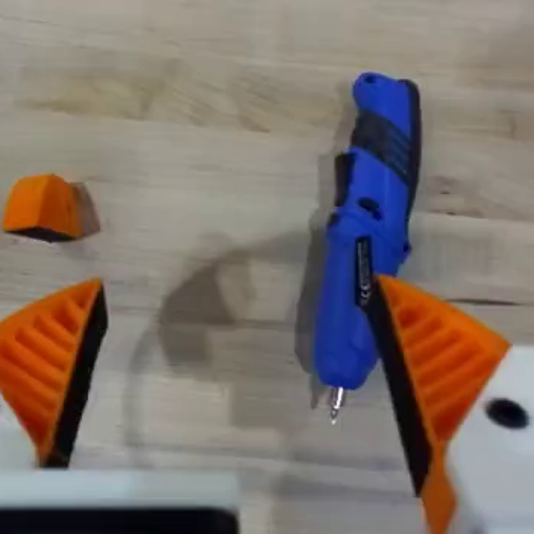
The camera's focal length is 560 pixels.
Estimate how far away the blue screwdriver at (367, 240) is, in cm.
35.8
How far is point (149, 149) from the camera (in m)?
0.390
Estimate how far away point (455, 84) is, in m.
0.392
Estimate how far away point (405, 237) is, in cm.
35.6
